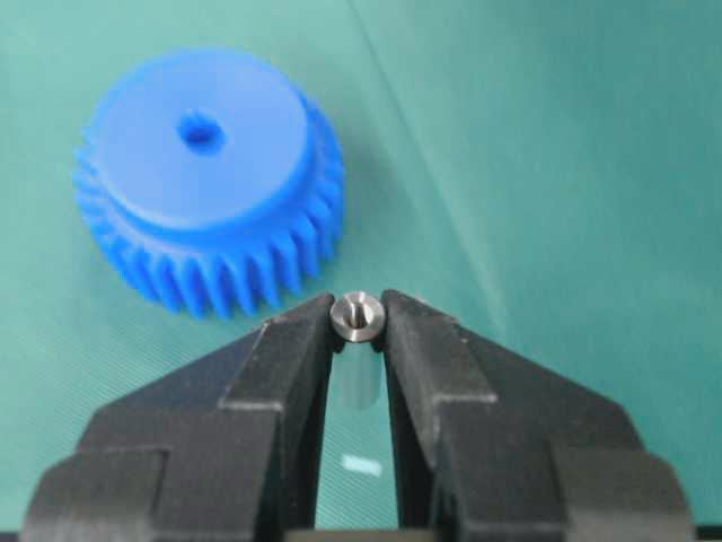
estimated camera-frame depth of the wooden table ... no wooden table visible
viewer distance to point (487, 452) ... 79 mm
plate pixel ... plate not found
